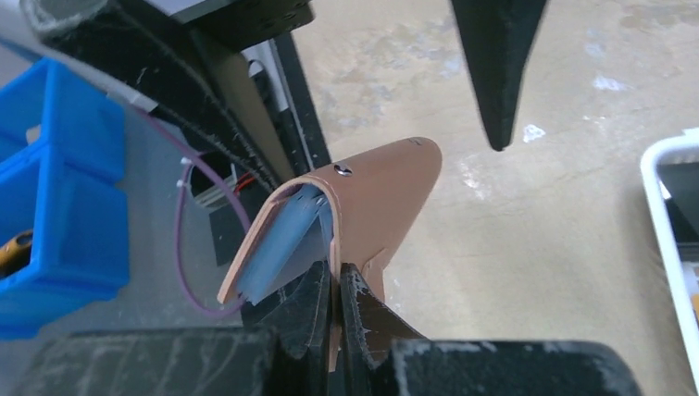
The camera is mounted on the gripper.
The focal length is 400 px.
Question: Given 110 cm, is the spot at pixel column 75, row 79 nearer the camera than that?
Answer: Yes.

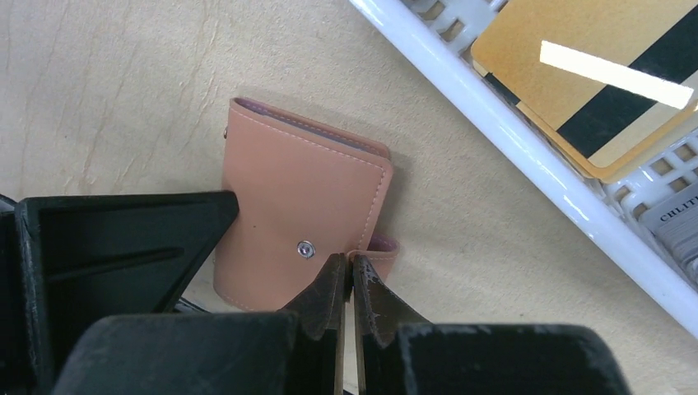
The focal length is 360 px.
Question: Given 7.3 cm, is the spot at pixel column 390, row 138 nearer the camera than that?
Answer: No.

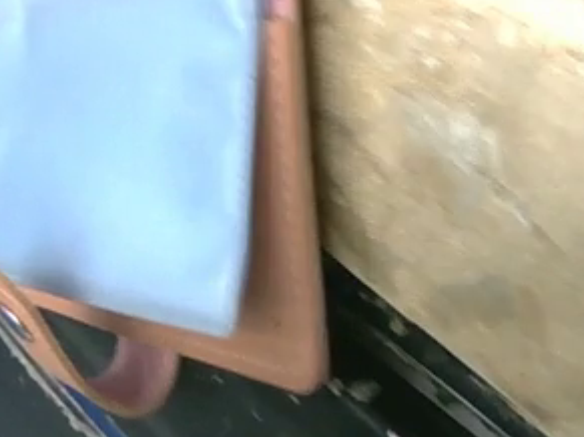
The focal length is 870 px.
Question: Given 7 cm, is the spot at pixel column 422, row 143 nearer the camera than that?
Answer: No.

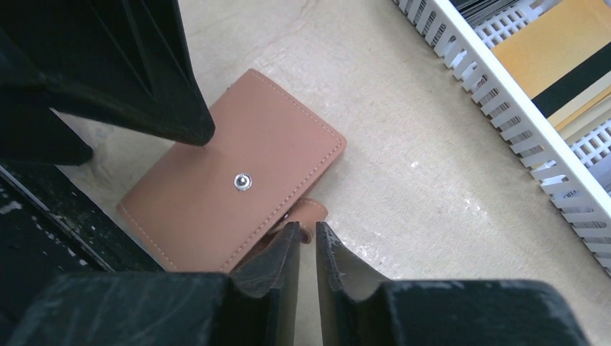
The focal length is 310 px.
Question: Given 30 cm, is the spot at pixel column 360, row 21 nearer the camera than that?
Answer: Yes.

